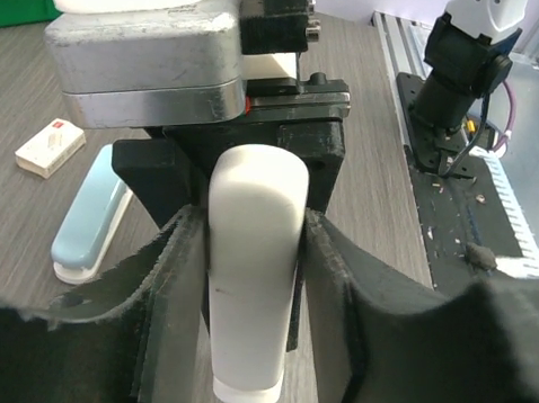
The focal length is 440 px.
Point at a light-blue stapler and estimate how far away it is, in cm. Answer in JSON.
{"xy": [90, 224], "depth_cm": 30.9}
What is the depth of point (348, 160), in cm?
48.5
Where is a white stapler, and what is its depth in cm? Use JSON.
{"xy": [247, 274], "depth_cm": 13.7}
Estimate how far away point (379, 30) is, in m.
0.74
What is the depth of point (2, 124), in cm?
41.1
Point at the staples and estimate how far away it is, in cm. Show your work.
Pixel: (50, 146)
Endpoints: (37, 133), (63, 162)
Size in the image = sqrt((63 - 37)^2 + (162 - 133)^2) = 39 px
Real size ≈ 3.6 cm
Depth = focal length * real size / size in the image = 440 * 3.6 / 39 = 40.6 cm
